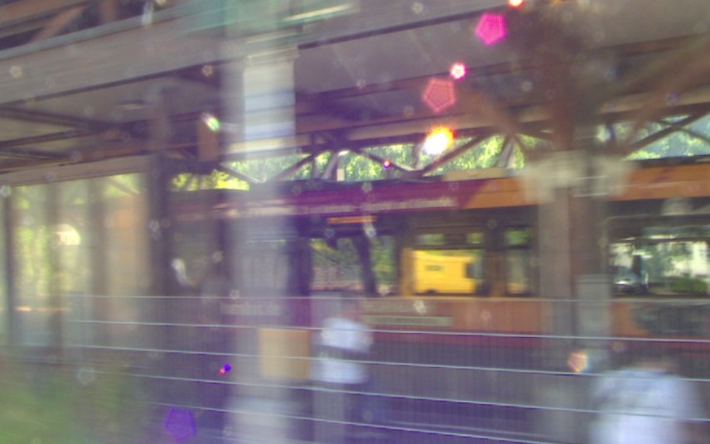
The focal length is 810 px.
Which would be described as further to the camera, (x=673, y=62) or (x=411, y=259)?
(x=411, y=259)

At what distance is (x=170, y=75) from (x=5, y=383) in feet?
11.1

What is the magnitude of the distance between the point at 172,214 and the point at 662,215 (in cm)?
916

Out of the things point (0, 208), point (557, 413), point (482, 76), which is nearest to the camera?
point (482, 76)

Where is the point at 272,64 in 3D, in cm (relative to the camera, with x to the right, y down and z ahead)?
(-31, -57, 307)

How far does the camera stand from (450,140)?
2150 cm

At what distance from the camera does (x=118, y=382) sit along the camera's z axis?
5.96 metres

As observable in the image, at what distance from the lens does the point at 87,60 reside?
253 inches

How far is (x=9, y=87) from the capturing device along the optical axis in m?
6.92

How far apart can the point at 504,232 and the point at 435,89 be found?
7.90 m

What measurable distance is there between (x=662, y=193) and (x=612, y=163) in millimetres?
7642

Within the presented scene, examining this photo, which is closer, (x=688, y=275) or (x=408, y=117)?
(x=408, y=117)

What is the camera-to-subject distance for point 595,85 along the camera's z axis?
6324 mm

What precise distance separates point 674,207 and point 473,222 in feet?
11.0

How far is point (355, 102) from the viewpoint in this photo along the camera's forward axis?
8.00 meters

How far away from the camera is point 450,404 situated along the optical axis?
12256 millimetres

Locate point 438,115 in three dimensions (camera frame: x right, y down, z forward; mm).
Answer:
(858, -1051, 8558)

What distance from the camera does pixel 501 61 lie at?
6.56 m

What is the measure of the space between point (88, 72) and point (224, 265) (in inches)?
82.5

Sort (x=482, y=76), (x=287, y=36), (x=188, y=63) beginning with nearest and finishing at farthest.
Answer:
1. (x=287, y=36)
2. (x=188, y=63)
3. (x=482, y=76)

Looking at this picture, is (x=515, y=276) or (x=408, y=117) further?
(x=515, y=276)

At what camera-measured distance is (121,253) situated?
22.8ft

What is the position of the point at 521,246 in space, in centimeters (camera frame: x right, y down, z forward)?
(296, 42, 1478)
